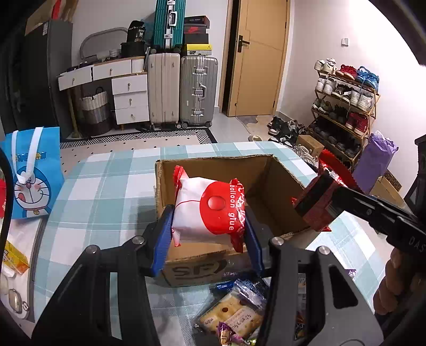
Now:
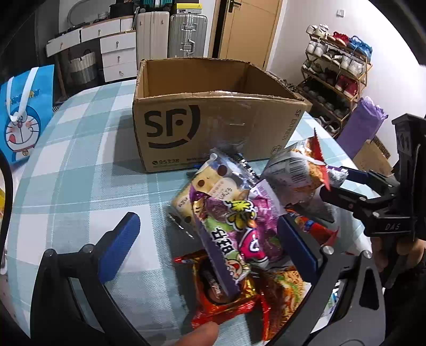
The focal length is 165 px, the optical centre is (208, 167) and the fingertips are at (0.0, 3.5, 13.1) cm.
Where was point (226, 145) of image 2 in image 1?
[247, 269]
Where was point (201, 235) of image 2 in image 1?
out of view
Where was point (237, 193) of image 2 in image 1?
[255, 318]
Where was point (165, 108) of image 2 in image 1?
[193, 265]
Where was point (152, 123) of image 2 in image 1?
[180, 271]
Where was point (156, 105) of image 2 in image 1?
[184, 264]
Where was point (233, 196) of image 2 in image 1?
[252, 320]
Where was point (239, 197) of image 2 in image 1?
[256, 323]
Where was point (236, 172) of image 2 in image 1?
[255, 303]
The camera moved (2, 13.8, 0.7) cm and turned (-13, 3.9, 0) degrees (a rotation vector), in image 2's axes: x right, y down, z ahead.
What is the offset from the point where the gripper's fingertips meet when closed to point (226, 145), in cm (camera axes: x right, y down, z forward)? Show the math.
Same point in image 1: (247, 269)
Lens distortion: too large to triangulate
Depth ≈ 24.2 cm
Right of the camera = (x - centre x) * depth / focal length = (226 - 208) * 24.2 / 165 = 2.6 cm
Down from the camera = (y - centre y) * depth / focal length = (145 - 167) * 24.2 / 165 = -3.2 cm
From the fingertips = (right, down, depth) - fingertips = (2.6, -3.2, 24.2) - (0.0, 3.5, 13.1) = (2.6, -6.7, 11.1) cm
Between the fingers? no
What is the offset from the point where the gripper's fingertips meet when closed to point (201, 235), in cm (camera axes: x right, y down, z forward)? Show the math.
Same point in image 1: out of view, so can't triangulate
Depth ≈ 13.1 cm
Right of the camera ≈ -0.6 cm
Down from the camera ≈ 5.8 cm
From the fingertips = (right, down, depth) - fingertips = (-0.6, 5.8, 13.1) - (0.0, 3.5, 13.1) = (-0.6, 2.3, 0.0) cm
Between the fingers? no
